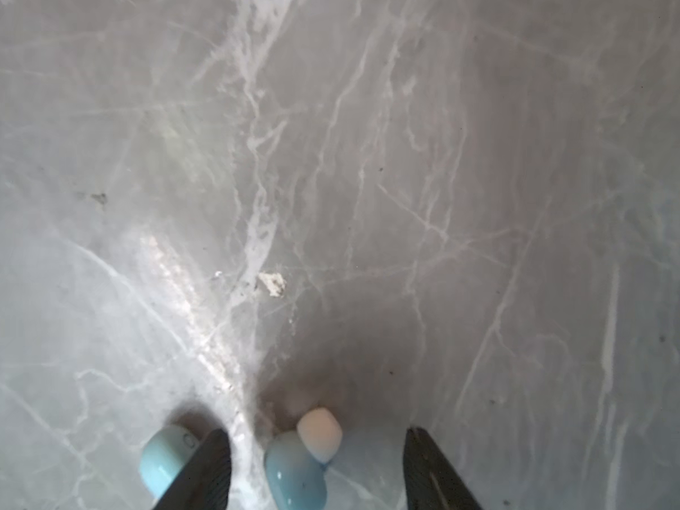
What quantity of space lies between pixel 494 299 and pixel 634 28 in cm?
7.2

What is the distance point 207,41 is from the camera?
0.315ft

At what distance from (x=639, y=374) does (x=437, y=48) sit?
9.8 cm

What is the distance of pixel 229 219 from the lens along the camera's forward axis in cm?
10.3

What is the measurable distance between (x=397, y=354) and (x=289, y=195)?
5.1 centimetres

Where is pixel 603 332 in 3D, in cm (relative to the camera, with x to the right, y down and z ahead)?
(7.0, 1.9, 10.7)

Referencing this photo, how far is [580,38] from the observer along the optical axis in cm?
9.7

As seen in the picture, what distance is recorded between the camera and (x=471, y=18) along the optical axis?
0.096 m

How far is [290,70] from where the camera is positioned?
9.7 cm

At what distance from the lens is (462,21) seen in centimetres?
9.6

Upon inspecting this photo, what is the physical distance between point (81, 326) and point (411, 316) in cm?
9.5

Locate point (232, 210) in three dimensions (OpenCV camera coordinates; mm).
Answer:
(-30, -12, 102)

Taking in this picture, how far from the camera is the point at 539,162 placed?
0.101 m

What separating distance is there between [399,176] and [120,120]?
0.254ft

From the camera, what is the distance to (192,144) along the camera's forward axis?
0.100 metres

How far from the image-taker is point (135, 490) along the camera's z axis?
0.374 ft

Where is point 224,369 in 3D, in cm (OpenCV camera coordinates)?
(-3.4, 3.0, 10.9)

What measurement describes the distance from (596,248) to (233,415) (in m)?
0.108
